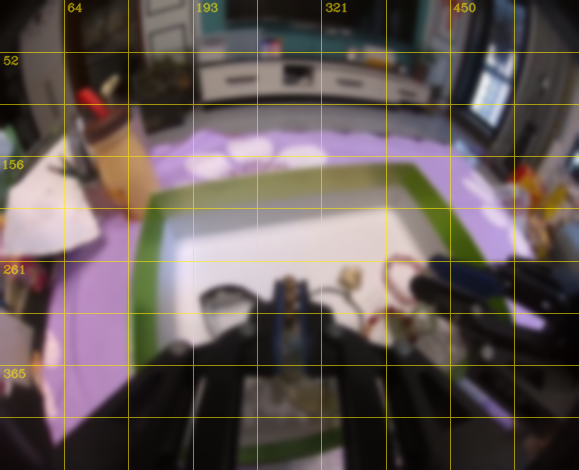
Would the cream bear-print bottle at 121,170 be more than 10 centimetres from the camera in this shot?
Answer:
Yes.
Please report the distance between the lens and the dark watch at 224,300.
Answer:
17.2 centimetres.
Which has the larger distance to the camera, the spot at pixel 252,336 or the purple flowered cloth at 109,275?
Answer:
The purple flowered cloth at 109,275.
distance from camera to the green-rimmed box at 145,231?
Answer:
14.8 centimetres.
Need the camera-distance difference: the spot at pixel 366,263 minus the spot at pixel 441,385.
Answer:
17.6 centimetres.
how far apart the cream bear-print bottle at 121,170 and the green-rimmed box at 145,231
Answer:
10.8 centimetres.
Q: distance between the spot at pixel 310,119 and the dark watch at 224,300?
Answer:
149.9 centimetres.
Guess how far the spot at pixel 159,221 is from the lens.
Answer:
17.9 centimetres.
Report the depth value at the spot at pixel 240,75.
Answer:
127.5 centimetres.
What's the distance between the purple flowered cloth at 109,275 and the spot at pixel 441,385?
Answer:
29.3 centimetres.
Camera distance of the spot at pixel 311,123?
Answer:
137.3 centimetres.
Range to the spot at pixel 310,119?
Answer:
140.7 centimetres.
